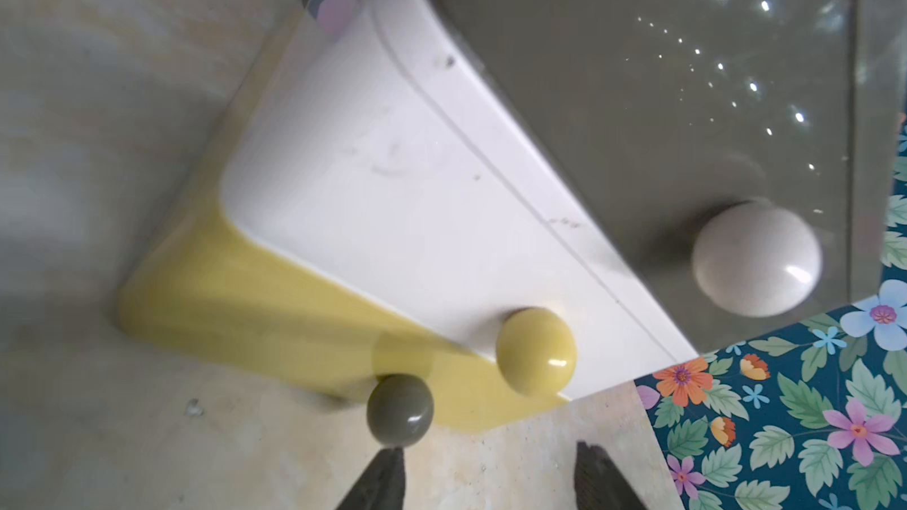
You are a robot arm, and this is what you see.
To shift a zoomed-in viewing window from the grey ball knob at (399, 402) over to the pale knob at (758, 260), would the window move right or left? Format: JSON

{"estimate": "right"}

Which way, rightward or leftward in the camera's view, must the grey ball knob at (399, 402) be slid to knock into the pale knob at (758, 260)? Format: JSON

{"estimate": "rightward"}

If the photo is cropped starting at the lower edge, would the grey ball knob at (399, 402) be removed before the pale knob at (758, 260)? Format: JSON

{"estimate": "yes"}

